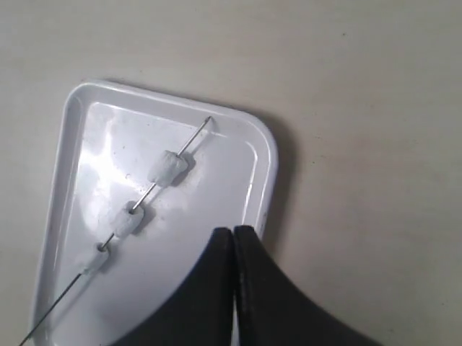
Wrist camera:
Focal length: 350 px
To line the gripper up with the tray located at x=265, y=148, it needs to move 23 mm to the right.
